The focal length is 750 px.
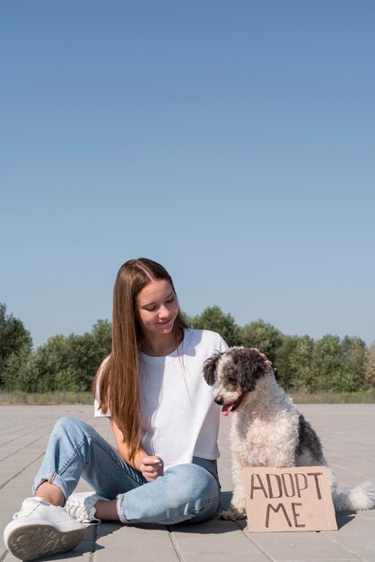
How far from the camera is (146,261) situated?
442 centimetres

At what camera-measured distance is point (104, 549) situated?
377 cm

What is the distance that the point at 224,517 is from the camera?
15.0ft

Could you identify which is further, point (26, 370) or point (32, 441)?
point (26, 370)

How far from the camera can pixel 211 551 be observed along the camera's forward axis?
12.2 feet

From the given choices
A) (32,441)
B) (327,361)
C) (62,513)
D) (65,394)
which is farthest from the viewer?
(327,361)

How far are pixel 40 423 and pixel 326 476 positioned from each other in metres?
10.8

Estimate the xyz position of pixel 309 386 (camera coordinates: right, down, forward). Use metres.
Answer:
(9.51, 8.25, 58.72)

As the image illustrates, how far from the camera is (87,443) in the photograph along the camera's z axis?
415 centimetres

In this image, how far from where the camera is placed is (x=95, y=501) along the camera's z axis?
4.40 m

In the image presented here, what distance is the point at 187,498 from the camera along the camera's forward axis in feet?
13.2

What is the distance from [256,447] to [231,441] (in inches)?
7.6

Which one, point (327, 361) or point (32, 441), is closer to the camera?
point (32, 441)

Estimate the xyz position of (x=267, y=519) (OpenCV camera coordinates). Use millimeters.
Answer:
(453, 1345, 4238)

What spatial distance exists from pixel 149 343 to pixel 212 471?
0.86 m

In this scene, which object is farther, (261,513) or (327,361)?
(327,361)

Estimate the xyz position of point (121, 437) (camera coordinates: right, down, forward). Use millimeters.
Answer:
(-385, 914, 4383)

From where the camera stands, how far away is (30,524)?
3.42 metres

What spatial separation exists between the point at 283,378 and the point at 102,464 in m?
56.4

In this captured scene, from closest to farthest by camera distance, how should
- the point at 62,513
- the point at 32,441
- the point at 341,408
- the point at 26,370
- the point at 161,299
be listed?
1. the point at 62,513
2. the point at 161,299
3. the point at 32,441
4. the point at 341,408
5. the point at 26,370

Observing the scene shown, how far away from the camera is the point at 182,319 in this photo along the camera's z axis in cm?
468

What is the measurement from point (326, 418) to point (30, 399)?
14.9 meters

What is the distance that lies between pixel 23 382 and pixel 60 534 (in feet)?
158
